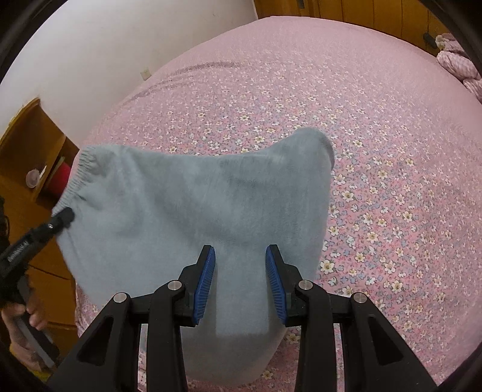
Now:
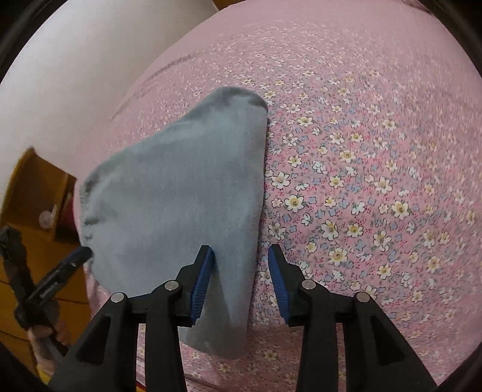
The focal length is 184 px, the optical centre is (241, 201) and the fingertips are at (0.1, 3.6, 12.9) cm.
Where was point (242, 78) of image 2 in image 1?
[295, 122]
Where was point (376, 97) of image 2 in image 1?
[405, 188]
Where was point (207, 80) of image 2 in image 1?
[256, 106]
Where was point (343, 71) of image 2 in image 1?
[386, 151]
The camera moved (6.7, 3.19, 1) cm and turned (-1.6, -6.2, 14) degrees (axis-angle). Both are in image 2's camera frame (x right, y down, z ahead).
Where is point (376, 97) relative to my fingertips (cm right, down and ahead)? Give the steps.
Match in image 1: (405, 188)
Lens distortion: too large to triangulate
Estimated depth ≈ 11.0 cm
Right of the camera ≈ 11.9 cm
Down from the camera ≈ -9.1 cm
From the fingertips = (right, down, depth) − fingertips = (11.9, -9.1, 11.0) − (0.1, 3.6, 12.9) = (11.8, -12.7, -1.9) cm
Between the fingers? no
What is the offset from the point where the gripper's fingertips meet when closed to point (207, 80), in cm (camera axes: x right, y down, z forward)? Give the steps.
Match in image 1: (256, 106)
Lens distortion: too large to triangulate
Estimated depth ≈ 24.5 cm
Right of the camera ≈ -5.5 cm
Down from the camera ≈ -19.4 cm
From the fingertips = (right, down, depth) − fingertips = (-5.5, -19.4, 24.5) − (0.1, 3.6, 12.9) = (-5.6, -23.0, 11.6) cm
Between the fingers? no
